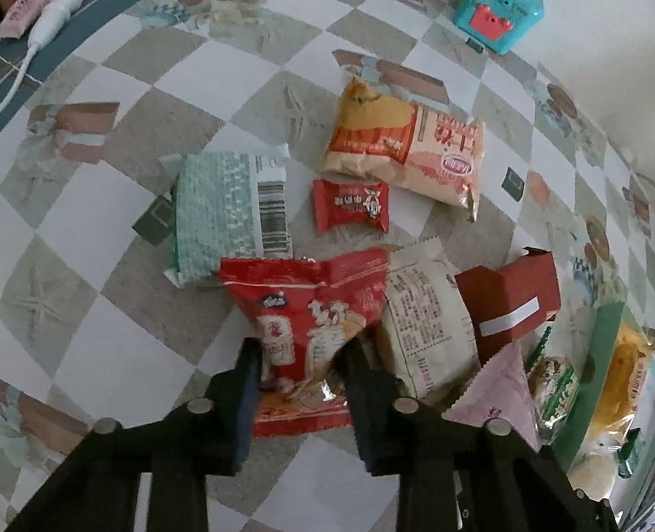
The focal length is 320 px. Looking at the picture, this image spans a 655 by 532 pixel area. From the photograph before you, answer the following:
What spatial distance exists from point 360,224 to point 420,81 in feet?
0.457

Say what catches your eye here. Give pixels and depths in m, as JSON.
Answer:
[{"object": "red snack bag", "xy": [315, 304], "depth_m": 0.121}, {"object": "orange bag", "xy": [403, 140], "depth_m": 0.150}, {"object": "green-white packet", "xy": [223, 222], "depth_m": 0.130}, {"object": "cream packet", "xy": [428, 319], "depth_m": 0.151}, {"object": "dark red pack", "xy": [511, 304], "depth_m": 0.154}, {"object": "small red sachet", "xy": [351, 207], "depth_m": 0.160}]

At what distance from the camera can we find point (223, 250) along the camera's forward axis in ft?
0.421

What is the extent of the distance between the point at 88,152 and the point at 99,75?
0.246 ft

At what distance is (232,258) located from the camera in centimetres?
12.2

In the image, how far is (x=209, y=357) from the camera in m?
0.142

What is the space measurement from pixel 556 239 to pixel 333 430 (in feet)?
0.731

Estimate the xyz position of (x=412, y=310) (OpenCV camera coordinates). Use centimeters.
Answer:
(4.2, 2.2, 15.1)

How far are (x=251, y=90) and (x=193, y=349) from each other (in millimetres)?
161

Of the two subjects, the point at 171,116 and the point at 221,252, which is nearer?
the point at 221,252

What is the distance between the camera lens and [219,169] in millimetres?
132

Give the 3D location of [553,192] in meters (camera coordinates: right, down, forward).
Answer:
(0.200, -0.063, 0.220)

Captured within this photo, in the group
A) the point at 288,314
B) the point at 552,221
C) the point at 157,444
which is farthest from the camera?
the point at 552,221

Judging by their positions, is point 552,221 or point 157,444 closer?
point 157,444

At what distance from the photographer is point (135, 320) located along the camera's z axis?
137 mm

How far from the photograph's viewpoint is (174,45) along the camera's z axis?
0.174 metres

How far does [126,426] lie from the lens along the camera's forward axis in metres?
0.124

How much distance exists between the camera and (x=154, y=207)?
0.494ft
